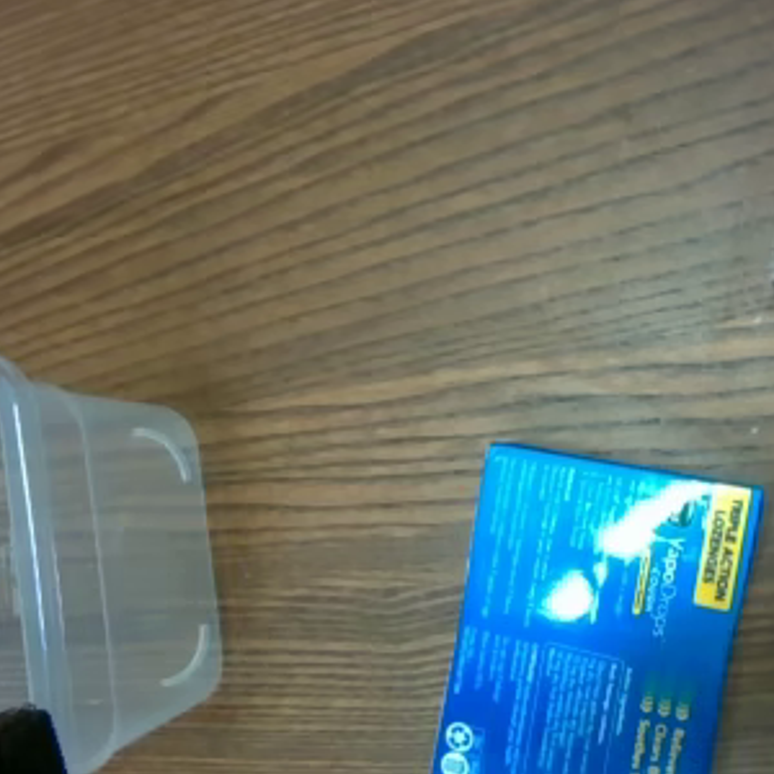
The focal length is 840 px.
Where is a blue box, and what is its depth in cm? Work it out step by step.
Pixel: (612, 545)
Edge pixels: (460, 633), (724, 681)
Apparent span = √((724 − 460)² + (681 − 633)²) = 268 px
Real span ≈ 7.8 cm
Depth = focal length × real span / apparent span = 840 × 7.8 / 268 = 24.4 cm
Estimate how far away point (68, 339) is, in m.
0.339
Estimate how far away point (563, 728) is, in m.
0.246
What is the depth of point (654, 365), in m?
0.268
